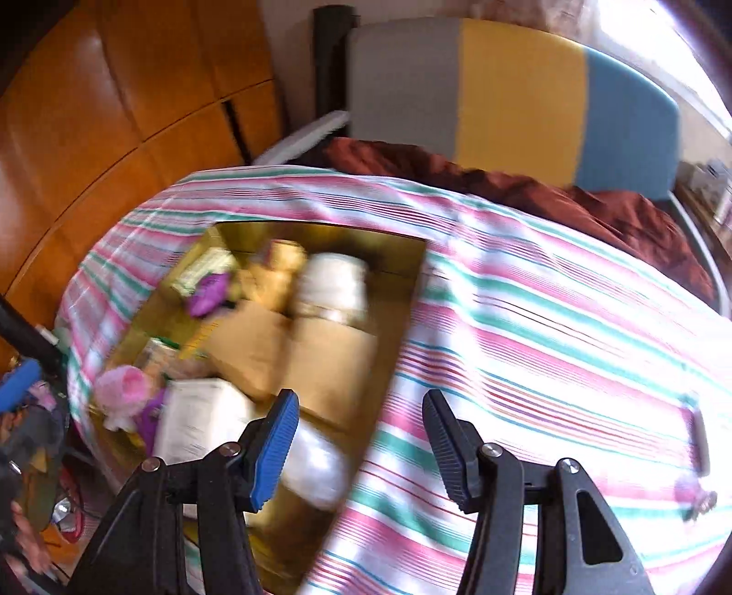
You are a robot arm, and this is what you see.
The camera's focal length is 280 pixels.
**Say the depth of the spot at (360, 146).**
approximately 0.478 m

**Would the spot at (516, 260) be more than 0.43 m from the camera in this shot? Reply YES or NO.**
NO

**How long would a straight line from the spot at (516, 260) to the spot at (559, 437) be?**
approximately 0.192 m

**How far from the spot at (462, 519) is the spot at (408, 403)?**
approximately 0.099 m

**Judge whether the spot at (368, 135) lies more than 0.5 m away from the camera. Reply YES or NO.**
YES

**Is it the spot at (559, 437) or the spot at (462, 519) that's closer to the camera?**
the spot at (462, 519)

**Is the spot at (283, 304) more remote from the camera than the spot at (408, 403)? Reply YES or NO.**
YES

